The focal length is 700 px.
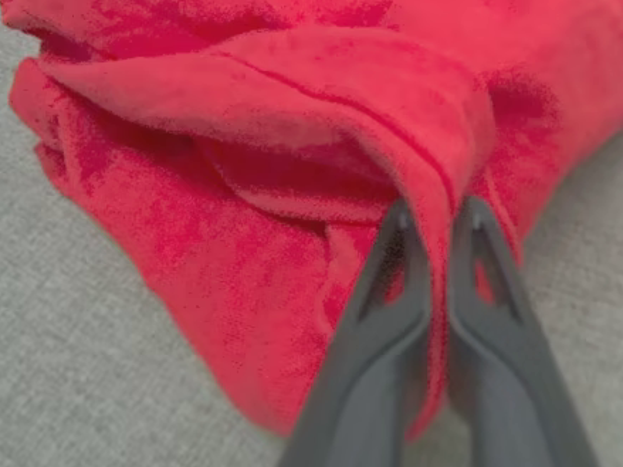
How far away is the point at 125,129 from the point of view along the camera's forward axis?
0.162m

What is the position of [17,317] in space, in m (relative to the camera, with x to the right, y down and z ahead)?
(-0.063, 0.018, 0.170)

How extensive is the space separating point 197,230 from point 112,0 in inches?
1.98

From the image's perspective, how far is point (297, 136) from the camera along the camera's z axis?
110 millimetres

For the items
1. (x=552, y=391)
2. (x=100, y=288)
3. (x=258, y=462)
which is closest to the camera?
(x=552, y=391)

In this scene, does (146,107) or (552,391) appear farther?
(146,107)

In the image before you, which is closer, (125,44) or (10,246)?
(125,44)

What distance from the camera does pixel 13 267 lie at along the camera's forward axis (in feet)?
0.589

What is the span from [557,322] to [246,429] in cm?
6.1

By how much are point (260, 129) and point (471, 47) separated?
0.037m

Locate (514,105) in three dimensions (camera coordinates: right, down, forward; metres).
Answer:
(0.032, -0.021, 0.108)

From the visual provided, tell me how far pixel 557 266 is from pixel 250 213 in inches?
2.44

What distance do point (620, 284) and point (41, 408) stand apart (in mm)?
117

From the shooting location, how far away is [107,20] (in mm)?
150

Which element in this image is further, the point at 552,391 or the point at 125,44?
the point at 125,44

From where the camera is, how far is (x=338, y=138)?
0.105 m

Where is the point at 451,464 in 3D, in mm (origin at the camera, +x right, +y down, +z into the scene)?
(24, 39, 120)

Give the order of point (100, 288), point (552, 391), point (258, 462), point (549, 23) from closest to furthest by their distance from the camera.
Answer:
point (552, 391)
point (549, 23)
point (258, 462)
point (100, 288)

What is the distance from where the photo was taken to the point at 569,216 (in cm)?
14.2

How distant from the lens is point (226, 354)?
135 millimetres

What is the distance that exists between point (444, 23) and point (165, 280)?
0.075 meters

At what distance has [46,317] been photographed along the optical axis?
167mm

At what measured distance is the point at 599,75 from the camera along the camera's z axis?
0.112 meters
